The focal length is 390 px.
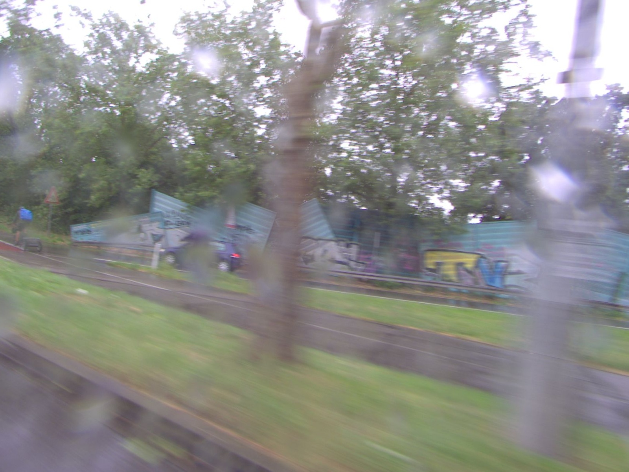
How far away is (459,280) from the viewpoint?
22678mm

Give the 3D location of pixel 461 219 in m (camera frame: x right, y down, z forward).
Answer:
(8.72, -0.91, 23.63)

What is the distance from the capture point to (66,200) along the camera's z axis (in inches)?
1084

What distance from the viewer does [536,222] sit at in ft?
10.5

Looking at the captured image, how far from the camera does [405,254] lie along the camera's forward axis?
2292 centimetres

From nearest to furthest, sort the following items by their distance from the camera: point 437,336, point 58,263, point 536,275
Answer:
point 536,275 → point 437,336 → point 58,263

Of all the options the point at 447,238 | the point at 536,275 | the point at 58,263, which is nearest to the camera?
the point at 536,275

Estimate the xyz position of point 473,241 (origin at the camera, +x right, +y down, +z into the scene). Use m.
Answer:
(9.03, 0.30, 22.68)

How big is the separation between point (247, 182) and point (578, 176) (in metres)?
23.2

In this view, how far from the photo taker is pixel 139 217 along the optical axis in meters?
23.1

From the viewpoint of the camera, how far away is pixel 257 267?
23.0m

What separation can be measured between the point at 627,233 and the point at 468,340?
23293 millimetres

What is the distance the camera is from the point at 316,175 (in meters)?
26.9

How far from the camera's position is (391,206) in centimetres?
2381

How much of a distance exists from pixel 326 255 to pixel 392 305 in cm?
997

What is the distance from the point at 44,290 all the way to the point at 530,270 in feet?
25.2

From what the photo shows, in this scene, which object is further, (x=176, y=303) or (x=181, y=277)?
(x=181, y=277)

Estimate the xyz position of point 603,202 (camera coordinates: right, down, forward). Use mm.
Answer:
(14902, -1628, 20949)

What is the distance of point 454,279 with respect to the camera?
22.6 meters

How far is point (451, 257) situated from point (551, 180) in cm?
2048

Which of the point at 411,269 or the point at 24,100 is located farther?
the point at 411,269

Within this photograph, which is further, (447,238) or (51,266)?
(447,238)

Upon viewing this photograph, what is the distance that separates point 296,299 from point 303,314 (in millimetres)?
5303
